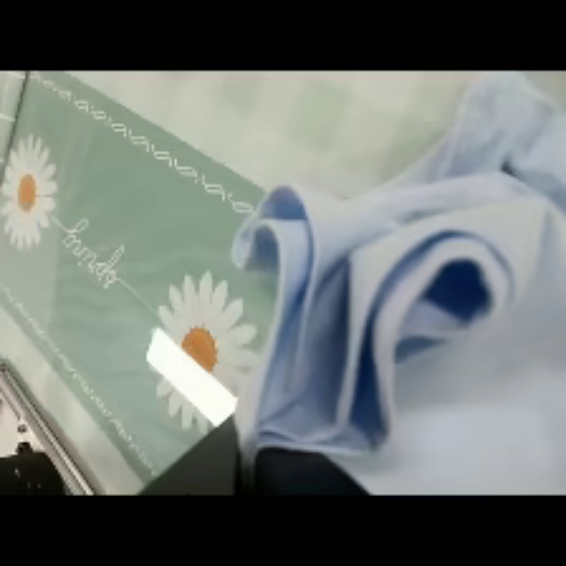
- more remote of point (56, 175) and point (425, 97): point (56, 175)
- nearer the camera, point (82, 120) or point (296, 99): point (296, 99)
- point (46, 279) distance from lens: 611mm
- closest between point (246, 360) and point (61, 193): point (246, 360)
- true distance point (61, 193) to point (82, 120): 76mm
